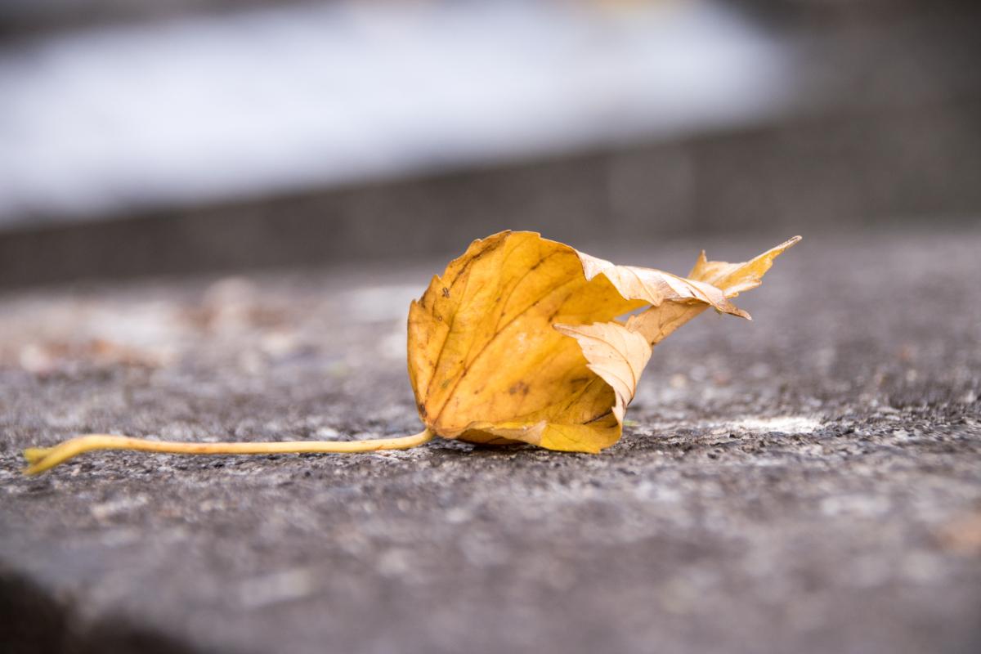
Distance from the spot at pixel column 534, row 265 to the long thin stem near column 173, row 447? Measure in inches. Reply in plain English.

A string stretched from the long thin stem near column 173, row 447 to the spot at pixel column 534, row 265 would measure 2.6 inches.

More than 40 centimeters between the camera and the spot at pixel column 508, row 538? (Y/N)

N

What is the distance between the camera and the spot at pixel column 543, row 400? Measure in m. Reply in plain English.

The camera is separated from the spot at pixel column 543, row 400 by 0.228 meters.

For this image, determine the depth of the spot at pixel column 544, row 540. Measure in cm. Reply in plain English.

The range from the camera to the spot at pixel column 544, row 540 is 18.7 centimeters.

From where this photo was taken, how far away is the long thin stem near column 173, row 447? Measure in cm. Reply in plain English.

In this image, the depth of the long thin stem near column 173, row 447 is roughly 21.4 centimeters.

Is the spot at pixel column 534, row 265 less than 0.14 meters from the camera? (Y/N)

N

